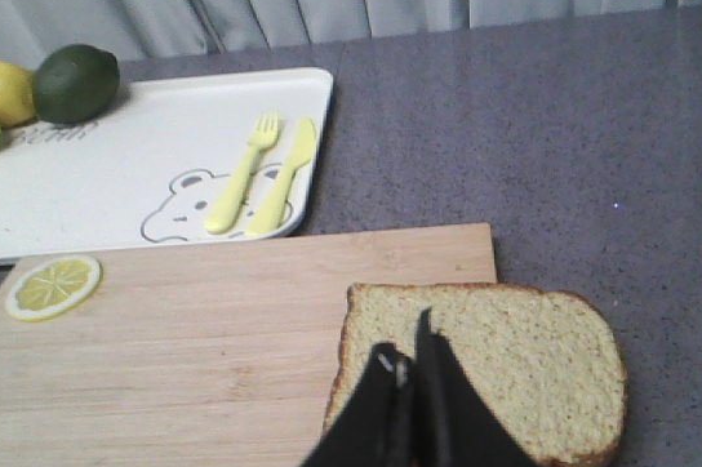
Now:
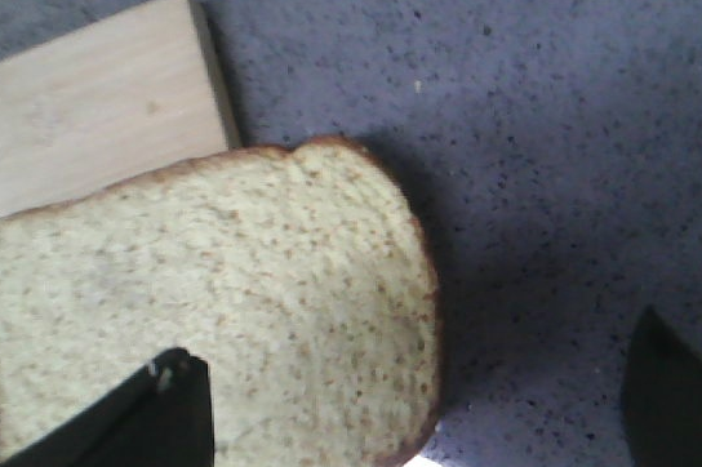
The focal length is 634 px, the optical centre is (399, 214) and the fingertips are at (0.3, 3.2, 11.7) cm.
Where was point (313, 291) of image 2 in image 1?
[548, 358]
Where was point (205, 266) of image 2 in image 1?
[485, 331]
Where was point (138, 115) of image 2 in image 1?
[449, 269]
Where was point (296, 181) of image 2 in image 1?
[546, 306]
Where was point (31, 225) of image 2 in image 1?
[389, 291]
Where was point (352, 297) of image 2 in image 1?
[571, 368]
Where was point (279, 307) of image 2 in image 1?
[525, 361]
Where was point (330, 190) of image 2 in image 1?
[566, 315]
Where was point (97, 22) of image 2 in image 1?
[436, 226]
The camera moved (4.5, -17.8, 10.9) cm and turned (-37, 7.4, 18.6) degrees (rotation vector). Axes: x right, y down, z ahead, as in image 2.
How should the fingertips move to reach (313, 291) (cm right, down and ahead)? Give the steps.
Match in image 1: (548, 358)
Lens distortion: small
Without the rotation = (548, 358) rotated by (37, -7.4, -18.6) degrees = (441, -110)
Parallax in y = -110 - 291 = -401 px
Pixels from centre = -110 - 214 = -324 px
Depth = (focal length · move down - pixels from centre · move ahead) / parallax = (634 · (-17.8) - (-324) · 10.9) / (-401) = (-11285.2 - (-3531.6)) / (-401) = -7753.6 / (-401) = 19.3 cm
Right of the camera = (x - centre x) · depth / focal length = (313 - 399) · 19.3 / 634 = -2.6 cm
Down from the camera = (y - centre y) · depth / focal length = (291 - 214) · 19.3 / 634 = 2.3 cm
From the fingertips = (right, down, depth) - fingertips = (-2.6, 2.3, 19.3) - (0.3, 3.2, 11.7) = (-2.9, -0.9, 7.6) cm
Between the fingers? no
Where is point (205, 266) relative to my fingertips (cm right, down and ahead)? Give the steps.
Match in image 1: (485, 331)
Lens distortion: small
Without the rotation = (485, 331) rotated by (37, -7.4, -18.6) degrees = (369, -119)
Parallax in y = -119 - 266 = -385 px
Pixels from centre = -119 - 214 = -333 px
Depth = (focal length · move down - pixels from centre · move ahead) / parallax = (634 · (-17.8) - (-333) · 10.9) / (-385) = (-11285.2 - (-3629.7)) / (-385) = -7655.5 / (-385) = 19.9 cm
Right of the camera = (x - centre x) · depth / focal length = (205 - 399) · 19.9 / 634 = -6.1 cm
Down from the camera = (y - centre y) · depth / focal length = (266 - 214) · 19.9 / 634 = 1.6 cm
From the fingertips = (right, down, depth) - fingertips = (-6.1, 1.6, 19.9) - (0.3, 3.2, 11.7) = (-6.4, -1.6, 8.2) cm
Between the fingers? no
